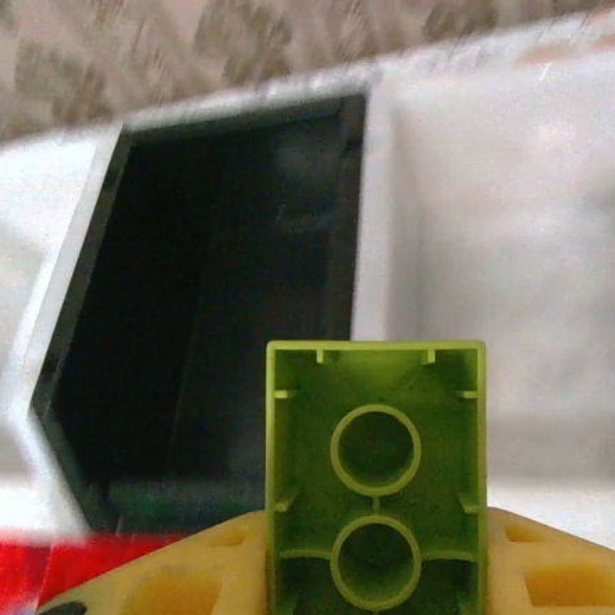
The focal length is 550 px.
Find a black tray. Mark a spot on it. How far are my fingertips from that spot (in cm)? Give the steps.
Where the fingertips would meet: pixel (374, 540), depth ~ 9.3 cm
Black tray: pixel (217, 278), depth ~ 29.9 cm
Forward = object depth - fingertip depth = 29.9 - 9.3 = 20.6 cm
Right of the fingertips ~ -8.3 cm
Down from the fingertips ~ -6.6 cm
Distance = sqrt(forward**2 + right**2 + down**2) = sqrt(20.6**2 + (-8.3)**2 + (-6.6)**2) = 23.2 cm
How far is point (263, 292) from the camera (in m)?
0.288
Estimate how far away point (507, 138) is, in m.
0.238
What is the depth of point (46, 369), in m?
0.202
